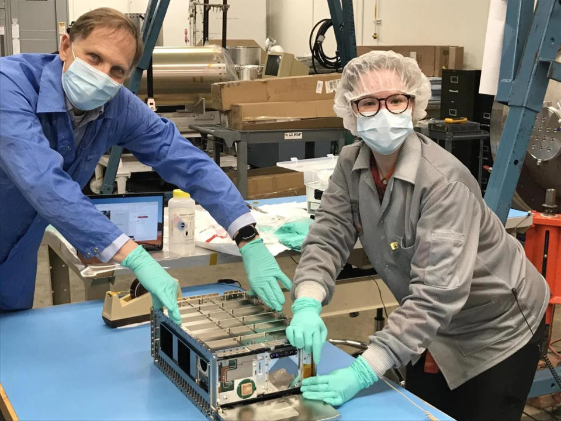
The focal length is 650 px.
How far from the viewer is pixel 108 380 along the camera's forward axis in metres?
1.35

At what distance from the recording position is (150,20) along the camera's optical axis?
3.86 meters

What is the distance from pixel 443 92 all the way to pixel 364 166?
3577mm

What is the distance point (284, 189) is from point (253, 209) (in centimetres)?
218

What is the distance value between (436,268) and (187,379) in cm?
54

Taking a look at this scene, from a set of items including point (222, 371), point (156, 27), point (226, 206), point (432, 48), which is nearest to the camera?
point (222, 371)

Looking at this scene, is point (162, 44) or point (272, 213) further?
point (162, 44)

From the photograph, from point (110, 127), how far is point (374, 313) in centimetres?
237

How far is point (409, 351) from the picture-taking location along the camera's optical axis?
1272mm

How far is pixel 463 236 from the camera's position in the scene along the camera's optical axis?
4.28 feet

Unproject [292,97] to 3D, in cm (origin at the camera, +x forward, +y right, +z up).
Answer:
(468, 9, 82)

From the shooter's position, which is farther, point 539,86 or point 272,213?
point 272,213

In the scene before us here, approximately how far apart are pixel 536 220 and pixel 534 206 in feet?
1.93

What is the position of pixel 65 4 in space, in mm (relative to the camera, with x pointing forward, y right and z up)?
(5977, -1979, 1893)

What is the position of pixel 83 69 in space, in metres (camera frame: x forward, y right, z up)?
(1.51, -0.46, 0.33)

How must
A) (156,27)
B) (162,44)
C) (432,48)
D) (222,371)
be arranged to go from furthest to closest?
(162,44)
(432,48)
(156,27)
(222,371)

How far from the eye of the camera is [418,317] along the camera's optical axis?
1.29m

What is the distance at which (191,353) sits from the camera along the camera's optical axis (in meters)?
1.25

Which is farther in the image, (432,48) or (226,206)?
(432,48)

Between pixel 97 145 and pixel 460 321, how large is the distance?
3.27ft

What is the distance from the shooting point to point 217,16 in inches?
291

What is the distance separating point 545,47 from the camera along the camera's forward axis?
198 cm

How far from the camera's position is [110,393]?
1.30m
